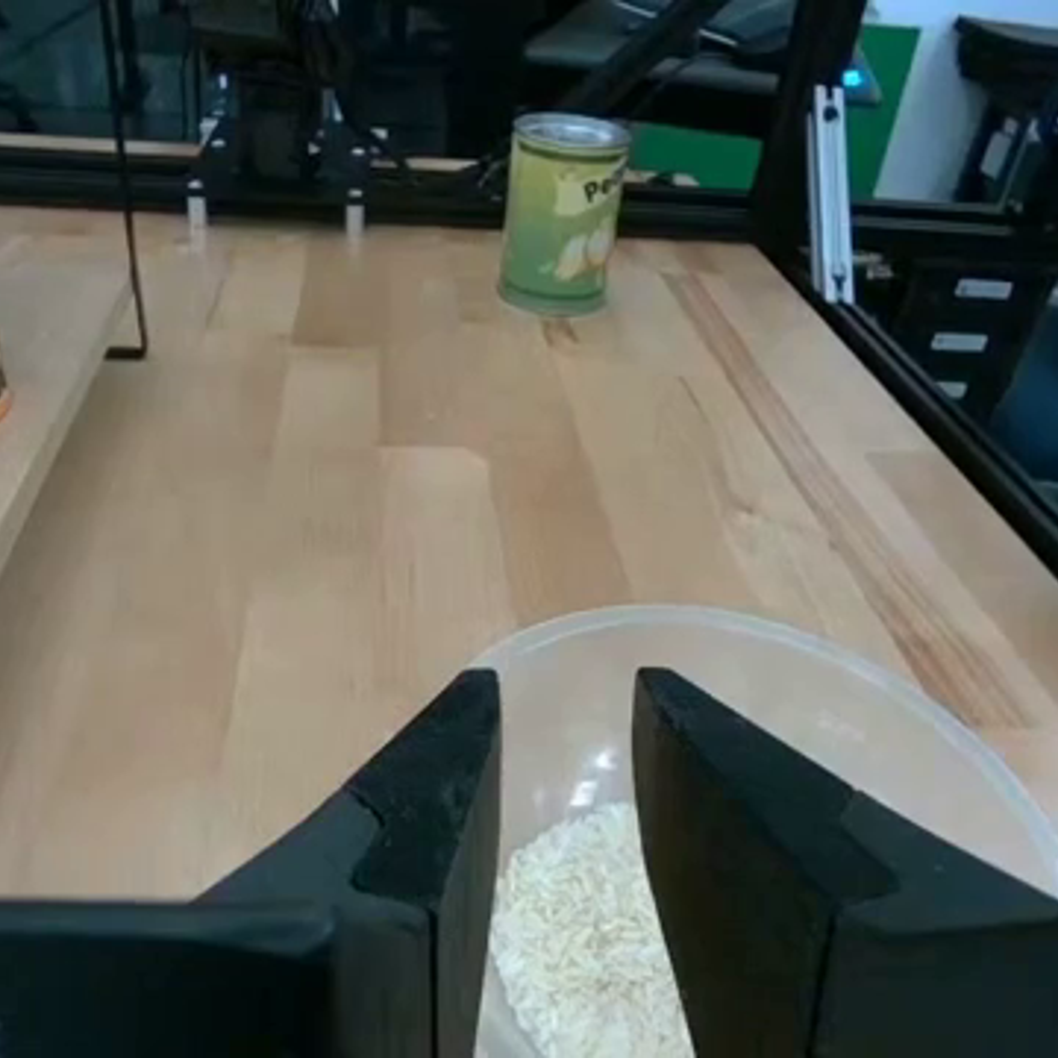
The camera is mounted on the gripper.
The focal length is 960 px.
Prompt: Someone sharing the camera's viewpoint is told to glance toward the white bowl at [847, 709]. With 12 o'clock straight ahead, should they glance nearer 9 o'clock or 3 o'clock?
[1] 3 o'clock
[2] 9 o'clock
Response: 1

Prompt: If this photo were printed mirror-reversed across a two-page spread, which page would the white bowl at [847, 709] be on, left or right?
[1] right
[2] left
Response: 2

